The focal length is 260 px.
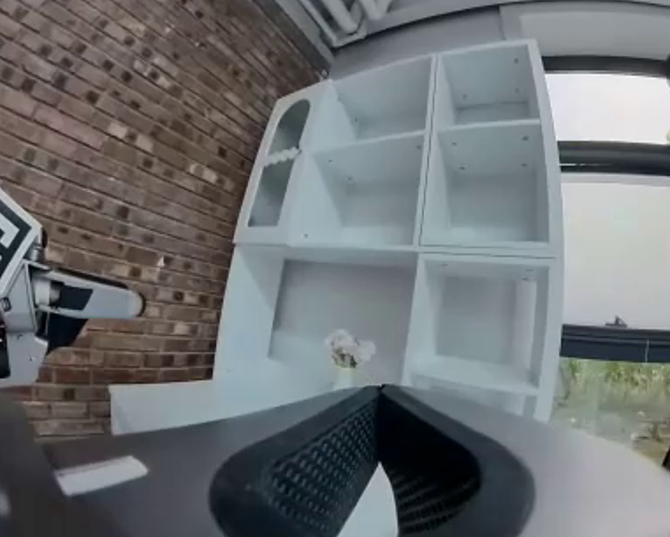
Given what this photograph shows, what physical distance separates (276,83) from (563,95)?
1520mm

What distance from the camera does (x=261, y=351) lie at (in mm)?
1088

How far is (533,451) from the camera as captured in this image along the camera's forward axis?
0.171 ft

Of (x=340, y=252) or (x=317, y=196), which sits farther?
(x=317, y=196)

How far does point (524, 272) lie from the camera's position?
471 millimetres

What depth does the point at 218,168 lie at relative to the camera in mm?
1014

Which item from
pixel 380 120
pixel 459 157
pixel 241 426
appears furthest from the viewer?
pixel 380 120

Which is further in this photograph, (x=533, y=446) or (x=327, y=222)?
(x=327, y=222)

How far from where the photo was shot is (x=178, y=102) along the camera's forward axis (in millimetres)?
831

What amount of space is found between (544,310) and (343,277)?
71.9 cm

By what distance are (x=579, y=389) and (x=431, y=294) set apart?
2.958 ft

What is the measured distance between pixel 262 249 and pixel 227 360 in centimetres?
43.1

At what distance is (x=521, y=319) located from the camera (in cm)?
64.7

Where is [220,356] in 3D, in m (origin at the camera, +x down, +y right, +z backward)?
(0.317, -0.420, -0.934)

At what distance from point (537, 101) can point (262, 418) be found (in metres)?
0.769

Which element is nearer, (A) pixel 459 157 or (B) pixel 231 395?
(A) pixel 459 157

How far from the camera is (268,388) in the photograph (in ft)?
3.149

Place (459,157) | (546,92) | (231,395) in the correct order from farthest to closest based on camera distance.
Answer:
(231,395) > (459,157) > (546,92)

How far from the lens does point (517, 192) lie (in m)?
0.652

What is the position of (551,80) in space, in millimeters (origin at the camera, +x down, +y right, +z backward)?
(-1067, 1165, -976)

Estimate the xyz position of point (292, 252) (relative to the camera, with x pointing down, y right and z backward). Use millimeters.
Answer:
(-54, -145, -918)

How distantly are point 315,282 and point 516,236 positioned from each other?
765mm

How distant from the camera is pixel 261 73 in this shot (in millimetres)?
1082
